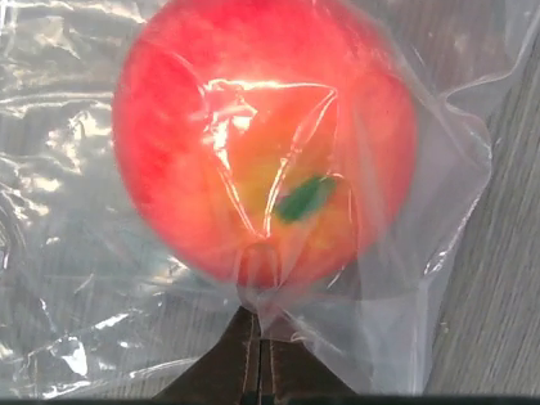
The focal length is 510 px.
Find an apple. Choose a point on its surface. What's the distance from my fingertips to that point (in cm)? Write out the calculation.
Where the fingertips would meet: at (260, 315), depth ≈ 14.9 cm
Apple: at (265, 121), depth ≈ 11.1 cm
Forward = object depth - fingertip depth = 11.1 - 14.9 = -3.8 cm
Right of the fingertips ≈ 0.2 cm
Down from the fingertips ≈ -4.7 cm
Straight-line distance = sqrt(forward^2 + right^2 + down^2) = sqrt((-3.8)^2 + 0.2^2 + (-4.7)^2) = 6.0 cm
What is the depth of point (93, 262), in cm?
17.8
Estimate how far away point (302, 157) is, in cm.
11.4
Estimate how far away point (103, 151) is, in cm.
17.1
